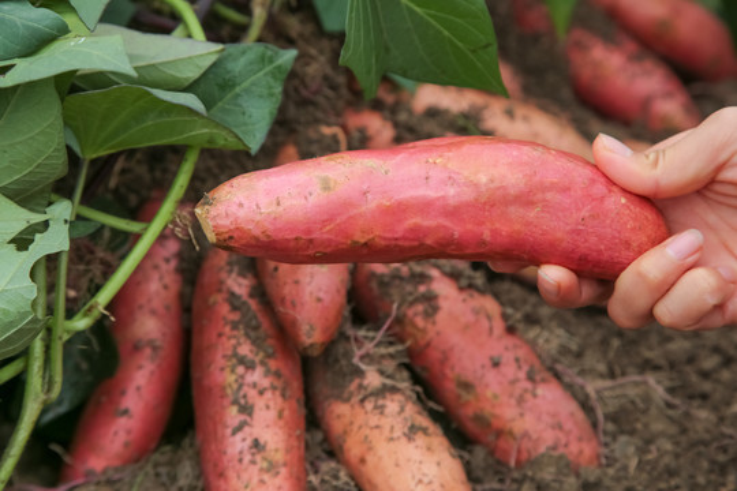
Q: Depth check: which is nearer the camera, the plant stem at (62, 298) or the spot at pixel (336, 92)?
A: plant stem at (62, 298)
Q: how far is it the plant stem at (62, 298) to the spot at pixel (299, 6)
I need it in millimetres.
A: 247
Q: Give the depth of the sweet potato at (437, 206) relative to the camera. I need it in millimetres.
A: 509
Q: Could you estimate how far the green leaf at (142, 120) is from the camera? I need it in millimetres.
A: 539
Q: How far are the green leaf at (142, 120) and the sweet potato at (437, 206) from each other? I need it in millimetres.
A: 140
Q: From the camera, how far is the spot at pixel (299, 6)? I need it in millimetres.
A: 694
